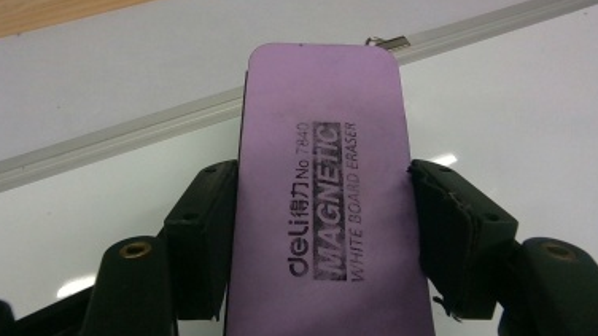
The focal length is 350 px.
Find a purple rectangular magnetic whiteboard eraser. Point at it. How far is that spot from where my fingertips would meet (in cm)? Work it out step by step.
Where the fingertips would meet: at (320, 198), depth ≈ 11.4 cm
Purple rectangular magnetic whiteboard eraser: at (330, 308), depth ≈ 7.7 cm
Forward = object depth − fingertip depth = 7.7 − 11.4 = -3.7 cm
Right of the fingertips ≈ -0.1 cm
Down from the fingertips ≈ 2.2 cm
Straight-line distance = √(forward² + right² + down²) = √((-3.7)² + (-0.1)² + 2.2²) = 4.3 cm
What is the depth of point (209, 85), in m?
0.20
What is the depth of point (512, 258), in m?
0.07
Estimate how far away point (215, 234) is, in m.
0.07
